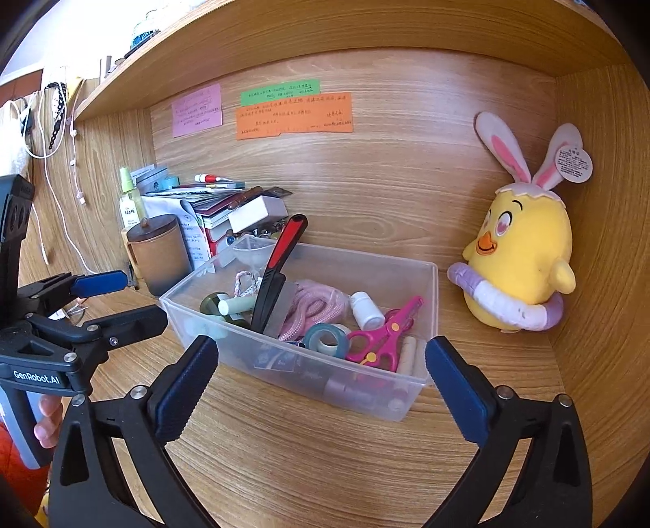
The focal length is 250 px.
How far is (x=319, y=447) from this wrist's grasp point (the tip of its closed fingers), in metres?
0.116

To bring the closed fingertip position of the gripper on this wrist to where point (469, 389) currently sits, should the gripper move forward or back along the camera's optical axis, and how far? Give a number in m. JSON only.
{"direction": "back", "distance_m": 0.065}

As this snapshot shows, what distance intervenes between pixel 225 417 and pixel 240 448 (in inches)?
1.43

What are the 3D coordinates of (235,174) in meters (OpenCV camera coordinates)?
(-0.159, -0.180, 0.430)

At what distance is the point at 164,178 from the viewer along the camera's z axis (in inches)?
18.25

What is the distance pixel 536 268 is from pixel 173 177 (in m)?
0.649

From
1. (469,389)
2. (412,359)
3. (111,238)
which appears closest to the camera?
(469,389)

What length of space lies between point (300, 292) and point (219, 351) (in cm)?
11.9

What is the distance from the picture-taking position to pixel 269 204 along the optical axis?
14.86 inches

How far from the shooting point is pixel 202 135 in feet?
1.338

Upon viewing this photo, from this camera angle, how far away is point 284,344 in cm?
17.7

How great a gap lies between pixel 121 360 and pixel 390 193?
45.2 centimetres

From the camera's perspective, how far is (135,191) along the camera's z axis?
13.03 inches

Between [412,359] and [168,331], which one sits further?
[168,331]

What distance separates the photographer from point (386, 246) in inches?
15.79

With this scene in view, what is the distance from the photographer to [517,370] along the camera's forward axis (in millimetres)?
201

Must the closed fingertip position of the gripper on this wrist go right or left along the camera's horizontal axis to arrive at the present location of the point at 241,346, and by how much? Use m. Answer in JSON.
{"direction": "left", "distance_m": 0.069}

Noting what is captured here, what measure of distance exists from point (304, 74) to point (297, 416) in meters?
0.440

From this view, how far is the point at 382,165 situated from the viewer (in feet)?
1.120

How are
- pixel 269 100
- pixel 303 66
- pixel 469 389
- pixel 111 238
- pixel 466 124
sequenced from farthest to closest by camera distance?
1. pixel 111 238
2. pixel 269 100
3. pixel 303 66
4. pixel 466 124
5. pixel 469 389

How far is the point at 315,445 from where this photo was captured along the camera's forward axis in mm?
171

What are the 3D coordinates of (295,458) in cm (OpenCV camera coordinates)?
(-2.0, 15.2, 16.0)

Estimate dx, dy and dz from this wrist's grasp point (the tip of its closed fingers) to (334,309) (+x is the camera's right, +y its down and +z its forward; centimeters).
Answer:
(1.5, 0.8, 15.3)

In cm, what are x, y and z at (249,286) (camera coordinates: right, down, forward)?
(-10.2, 2.4, 35.4)

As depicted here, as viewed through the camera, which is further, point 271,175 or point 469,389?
point 271,175

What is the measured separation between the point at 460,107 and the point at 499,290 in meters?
0.249

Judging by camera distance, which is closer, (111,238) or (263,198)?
(263,198)
